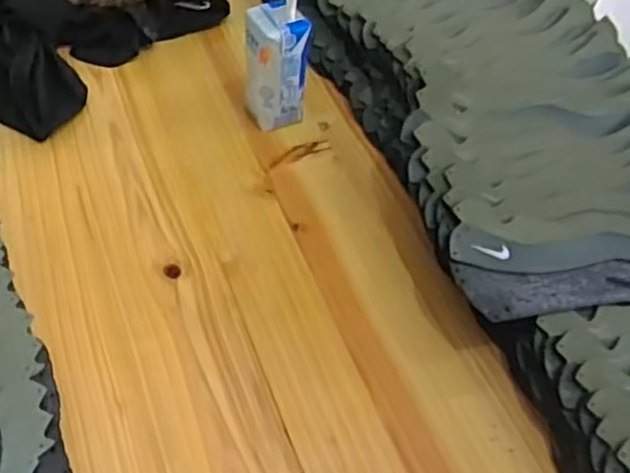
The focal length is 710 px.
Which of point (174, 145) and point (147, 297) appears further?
point (174, 145)

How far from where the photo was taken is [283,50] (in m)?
0.625

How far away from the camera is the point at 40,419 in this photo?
0.429 meters

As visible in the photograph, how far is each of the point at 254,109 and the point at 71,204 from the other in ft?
0.656

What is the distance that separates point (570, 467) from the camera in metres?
0.483

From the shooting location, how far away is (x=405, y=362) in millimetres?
529

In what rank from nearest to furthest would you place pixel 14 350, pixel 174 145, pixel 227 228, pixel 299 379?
pixel 14 350 < pixel 299 379 < pixel 227 228 < pixel 174 145

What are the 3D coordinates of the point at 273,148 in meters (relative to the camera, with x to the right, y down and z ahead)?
(-0.042, -0.081, 0.671)

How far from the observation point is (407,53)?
0.679 meters

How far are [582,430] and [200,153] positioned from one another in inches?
15.46

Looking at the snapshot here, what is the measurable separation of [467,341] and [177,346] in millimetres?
220

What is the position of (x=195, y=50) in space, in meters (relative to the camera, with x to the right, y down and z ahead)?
(-0.133, -0.200, 0.773)

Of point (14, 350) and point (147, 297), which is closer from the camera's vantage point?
point (14, 350)

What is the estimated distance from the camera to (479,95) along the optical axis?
655mm

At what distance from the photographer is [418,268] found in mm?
596

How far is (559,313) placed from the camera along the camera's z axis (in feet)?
1.687

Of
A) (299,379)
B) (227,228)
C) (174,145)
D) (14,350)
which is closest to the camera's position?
(14,350)

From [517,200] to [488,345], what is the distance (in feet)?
0.380

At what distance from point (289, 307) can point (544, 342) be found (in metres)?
0.183

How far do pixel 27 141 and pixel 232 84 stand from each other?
0.214 metres

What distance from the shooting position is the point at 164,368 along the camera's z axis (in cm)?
49.9

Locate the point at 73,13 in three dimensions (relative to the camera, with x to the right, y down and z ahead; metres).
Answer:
(-0.250, -0.228, 0.715)

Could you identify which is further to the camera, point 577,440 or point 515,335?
point 515,335
